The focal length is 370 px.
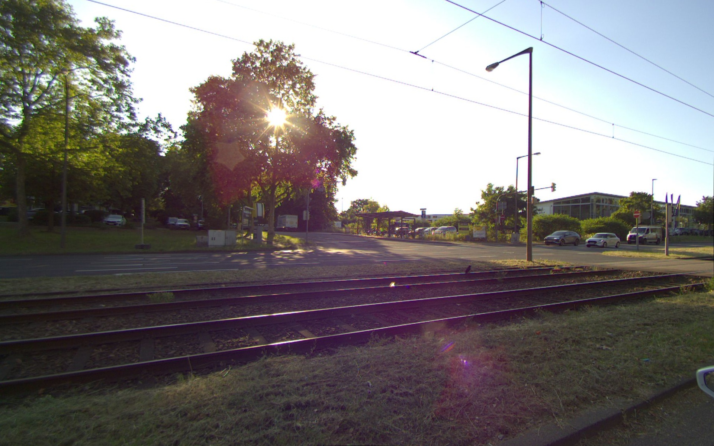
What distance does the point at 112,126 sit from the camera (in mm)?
27896

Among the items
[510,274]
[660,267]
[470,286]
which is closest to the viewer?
[470,286]

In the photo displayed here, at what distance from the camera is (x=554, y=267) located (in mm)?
14833

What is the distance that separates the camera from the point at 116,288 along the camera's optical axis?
8320mm

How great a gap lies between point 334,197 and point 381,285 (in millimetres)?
70566

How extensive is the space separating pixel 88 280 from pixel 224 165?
70.4ft

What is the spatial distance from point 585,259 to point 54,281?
20.1 m

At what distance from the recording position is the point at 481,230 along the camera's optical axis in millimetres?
43764

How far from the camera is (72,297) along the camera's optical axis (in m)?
7.35

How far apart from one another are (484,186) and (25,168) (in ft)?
156

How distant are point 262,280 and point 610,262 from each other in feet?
49.6

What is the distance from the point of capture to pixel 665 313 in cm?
598

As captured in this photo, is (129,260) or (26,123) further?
(26,123)

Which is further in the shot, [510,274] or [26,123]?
[26,123]

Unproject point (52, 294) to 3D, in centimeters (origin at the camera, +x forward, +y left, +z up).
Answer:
(772, 648, -139)

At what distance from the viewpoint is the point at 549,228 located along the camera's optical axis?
49.9 metres

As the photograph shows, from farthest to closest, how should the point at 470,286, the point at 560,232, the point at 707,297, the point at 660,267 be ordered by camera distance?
1. the point at 560,232
2. the point at 660,267
3. the point at 470,286
4. the point at 707,297

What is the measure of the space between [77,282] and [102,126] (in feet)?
77.2

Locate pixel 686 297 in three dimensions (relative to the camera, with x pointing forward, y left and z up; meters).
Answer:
(7.65, -6.83, -1.43)

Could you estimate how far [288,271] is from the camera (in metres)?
11.0

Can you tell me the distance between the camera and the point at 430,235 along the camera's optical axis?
45.4 meters

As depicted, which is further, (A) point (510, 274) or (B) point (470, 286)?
(A) point (510, 274)

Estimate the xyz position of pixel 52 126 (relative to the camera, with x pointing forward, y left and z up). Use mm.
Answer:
(22986, 19313, 5962)
